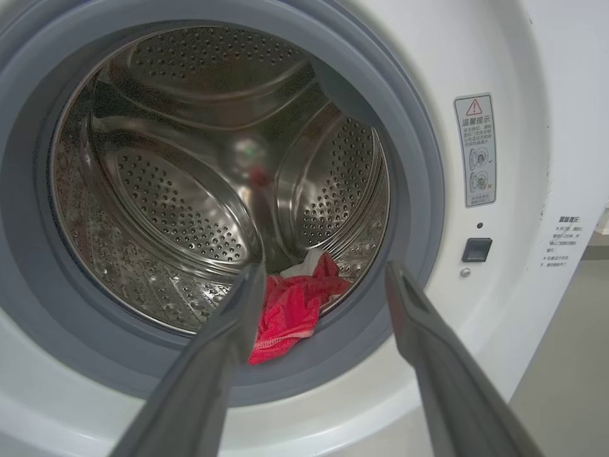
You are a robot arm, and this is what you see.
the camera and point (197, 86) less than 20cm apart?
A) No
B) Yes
A
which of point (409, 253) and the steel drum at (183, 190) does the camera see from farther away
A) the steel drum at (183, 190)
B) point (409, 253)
A
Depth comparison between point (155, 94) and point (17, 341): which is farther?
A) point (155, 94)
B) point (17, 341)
A
